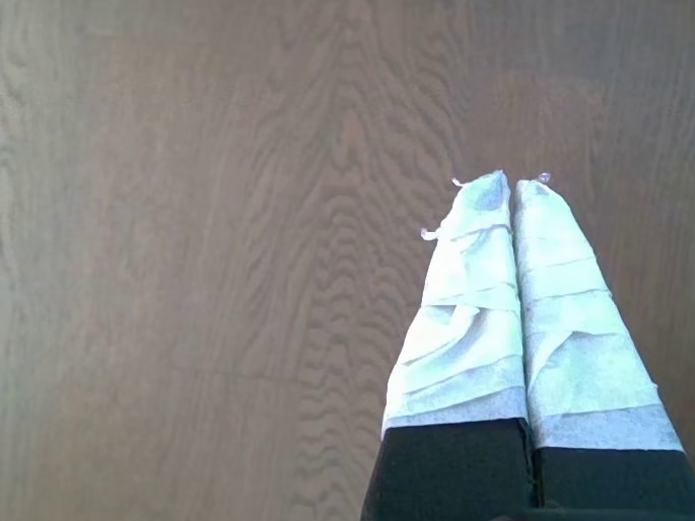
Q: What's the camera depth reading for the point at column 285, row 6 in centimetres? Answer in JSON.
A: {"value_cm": 70.2}
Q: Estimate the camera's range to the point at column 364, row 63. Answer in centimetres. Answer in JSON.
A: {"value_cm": 68.6}
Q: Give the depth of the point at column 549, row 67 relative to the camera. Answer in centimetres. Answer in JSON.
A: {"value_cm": 65.2}
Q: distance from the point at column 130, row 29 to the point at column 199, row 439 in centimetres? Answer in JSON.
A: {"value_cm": 43.4}
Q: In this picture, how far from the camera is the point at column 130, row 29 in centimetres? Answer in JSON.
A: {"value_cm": 72.9}
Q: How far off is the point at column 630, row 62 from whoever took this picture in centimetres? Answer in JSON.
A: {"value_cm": 63.7}
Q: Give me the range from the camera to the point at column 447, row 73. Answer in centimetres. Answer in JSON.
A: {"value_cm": 67.1}
